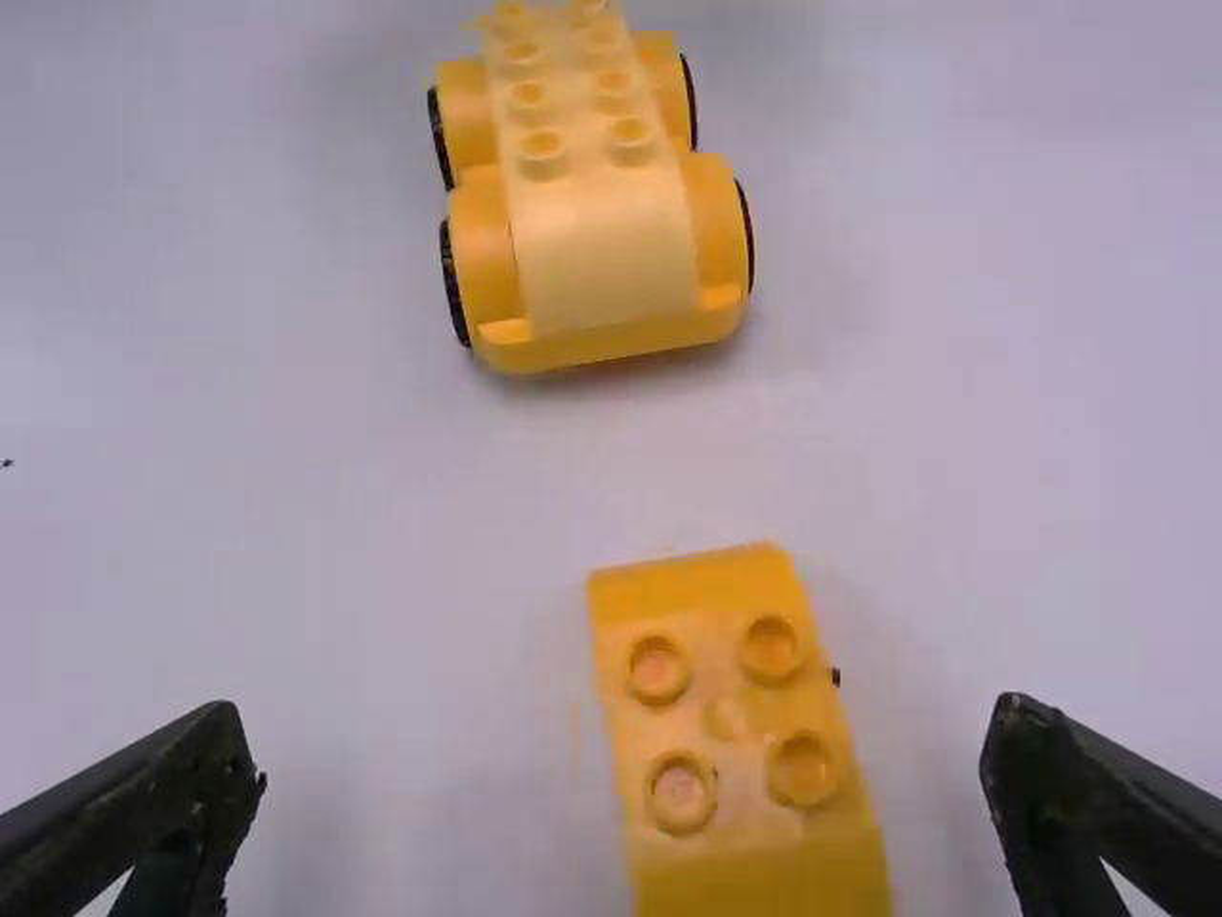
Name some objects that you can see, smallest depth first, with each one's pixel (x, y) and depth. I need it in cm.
yellow toy brick: [741, 786], 9.2 cm
yellow toy brick: [585, 224], 13.1 cm

